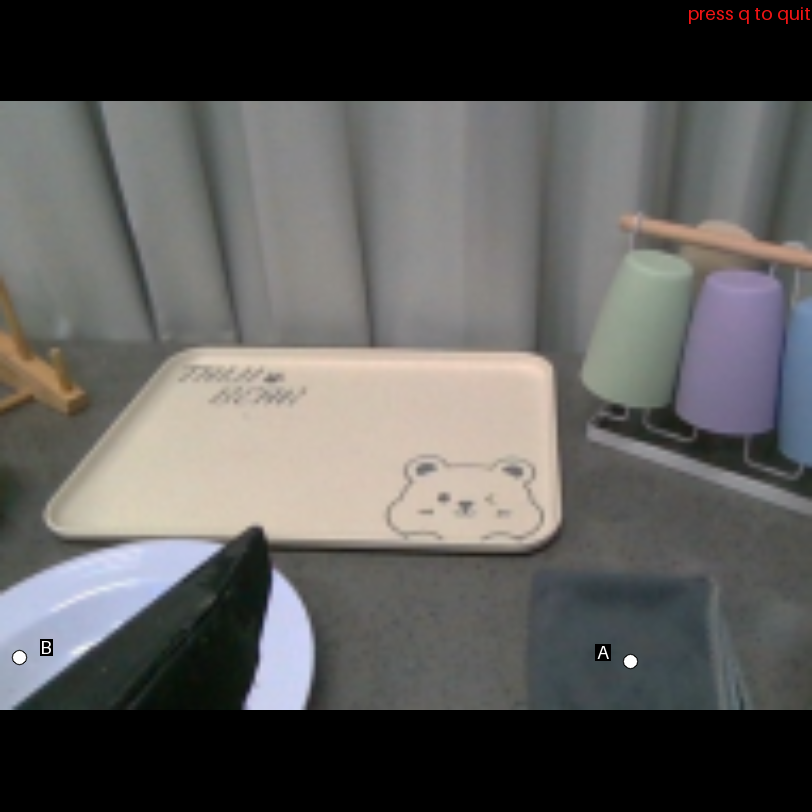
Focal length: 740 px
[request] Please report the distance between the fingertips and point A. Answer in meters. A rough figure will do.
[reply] 0.37 metres away.
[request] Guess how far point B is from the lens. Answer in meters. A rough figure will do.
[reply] I'd estimate 0.41 metres.
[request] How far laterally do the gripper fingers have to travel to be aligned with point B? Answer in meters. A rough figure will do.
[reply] About 0.28 metres left.
